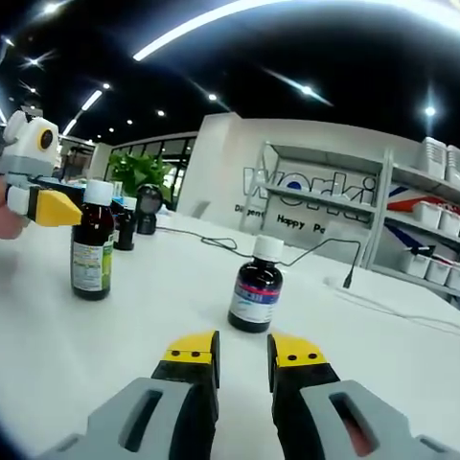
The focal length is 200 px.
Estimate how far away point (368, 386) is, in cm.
12.0
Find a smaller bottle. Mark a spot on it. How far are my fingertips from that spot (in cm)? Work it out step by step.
Where the fingertips would meet: pixel (268, 318), depth ≈ 12.8 cm
Smaller bottle: pixel (255, 292), depth ≈ 18.7 cm
Ahead = object depth − fingertip depth = 18.7 − 12.8 = 5.9 cm
Right of the fingertips ≈ -0.7 cm
Down from the fingertips ≈ -0.2 cm
Total distance = √(ahead² + right² + down²) = √(5.9² + (-0.7)² + (-0.2)²) = 5.9 cm
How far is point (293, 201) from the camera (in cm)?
268.8
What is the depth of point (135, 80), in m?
2.355
